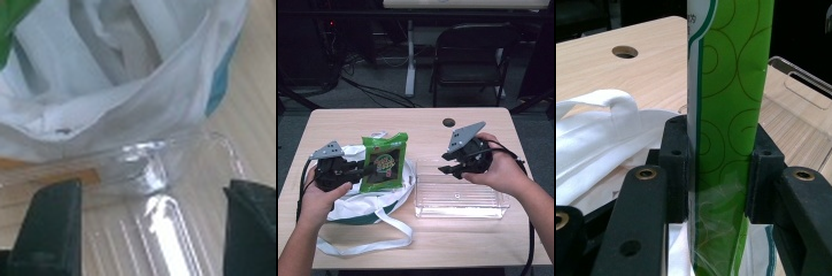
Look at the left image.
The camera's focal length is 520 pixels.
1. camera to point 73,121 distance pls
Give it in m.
0.251
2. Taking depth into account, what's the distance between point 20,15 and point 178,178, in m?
0.165
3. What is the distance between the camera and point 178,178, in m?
0.326
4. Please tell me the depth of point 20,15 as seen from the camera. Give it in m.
0.194
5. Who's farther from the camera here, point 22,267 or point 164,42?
point 164,42
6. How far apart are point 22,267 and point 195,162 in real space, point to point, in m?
0.277
